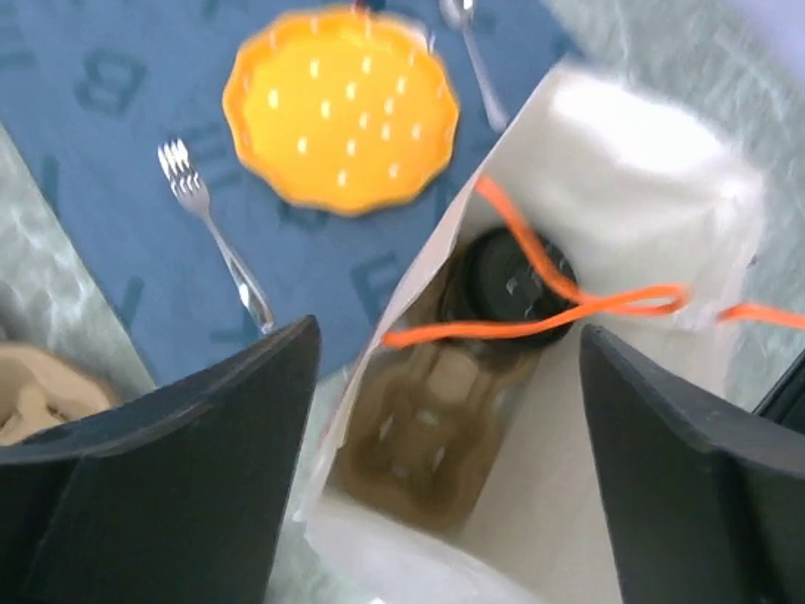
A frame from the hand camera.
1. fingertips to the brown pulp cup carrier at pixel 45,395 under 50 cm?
yes
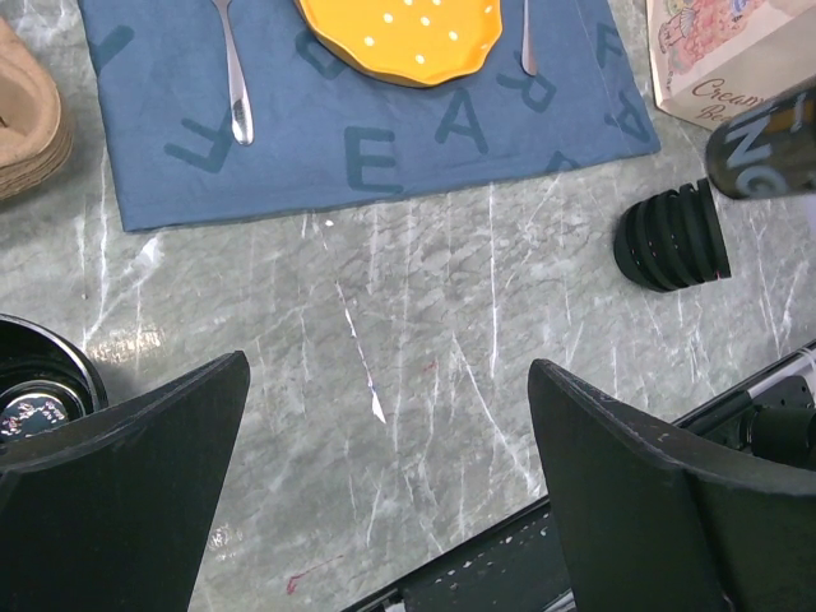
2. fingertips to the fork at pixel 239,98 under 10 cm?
no
